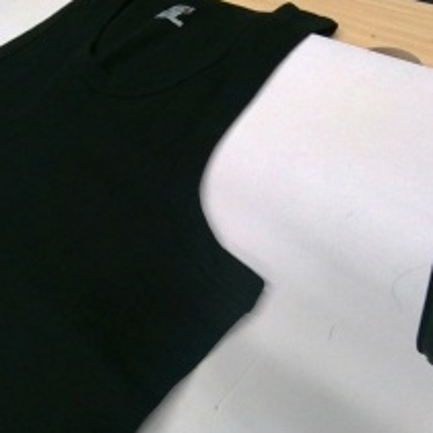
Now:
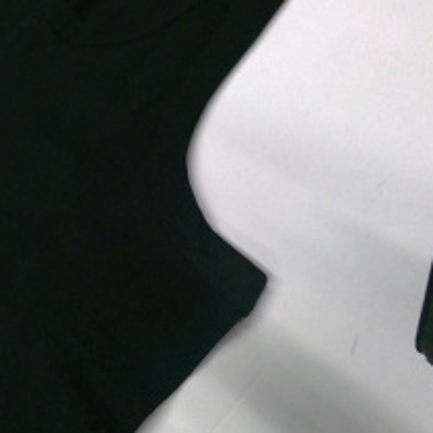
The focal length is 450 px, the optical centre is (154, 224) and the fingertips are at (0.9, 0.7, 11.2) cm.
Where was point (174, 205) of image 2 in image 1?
[189, 224]
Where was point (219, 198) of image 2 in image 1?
[224, 221]
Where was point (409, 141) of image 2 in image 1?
[372, 183]
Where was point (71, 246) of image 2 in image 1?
[104, 256]
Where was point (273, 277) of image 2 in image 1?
[268, 283]
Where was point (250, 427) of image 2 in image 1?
[253, 396]
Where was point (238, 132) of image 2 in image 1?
[238, 171]
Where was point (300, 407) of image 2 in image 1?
[292, 381]
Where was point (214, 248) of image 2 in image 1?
[221, 259]
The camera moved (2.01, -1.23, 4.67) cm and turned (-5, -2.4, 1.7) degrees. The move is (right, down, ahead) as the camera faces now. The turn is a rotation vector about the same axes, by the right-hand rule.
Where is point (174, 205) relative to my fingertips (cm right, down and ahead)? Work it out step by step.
Same point in image 1: (189, 224)
Lens distortion: small
Without the rotation = (189, 224) rotated by (5, 2.4, -1.7) degrees = (208, 183)
Shift in x = 208 − 174 = 34 px
Pixels from centre = 208 − 154 = 54 px
Depth = (focal length × move right − pixels from centre × move ahead) / shift = (450 × 2.01 − 54 × 4.67) / 34 = (904.5 − 252.18) / 34 = 652.32 / 34 = 19.2 cm
Right of the camera = (x − centre x) × depth / focal length = (174 − 154) × 19.2 / 450 = 0.9 cm
Down from the camera = (y − centre y) × depth / focal length = (205 − 224) × 19.2 / 450 = -0.8 cm
Offset = (right, down, depth) − fingertips = (0.9, -0.8, 19.2) − (0.9, 0.7, 11.2) = (0.0, -1.5, 8.0) cm
Between the fingers? no
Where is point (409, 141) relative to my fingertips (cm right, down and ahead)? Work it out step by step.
Same point in image 1: (372, 183)
Lens distortion: small
Without the rotation = (372, 183) rotated by (5, 2.4, -1.7) degrees = (397, 135)
Shift in x = 397 − 409 = -12 px
Pixels from centre = 397 − 154 = 243 px
Depth = (focal length × move right − pixels from centre × move ahead) / shift = (450 × 2.01 − 243 × 4.67) / (-12) = (904.5 − 1134.81) / (-12) = -230.31 / (-12) = 19.2 cm
Right of the camera ≈ 11.0 cm
Down from the camera ≈ -3.6 cm
Offset = (right, down, depth) − fingertips = (11.0, -3.6, 19.2) − (0.9, 0.7, 11.2) = (10.1, -4.3, 8.0) cm
Between the fingers? no
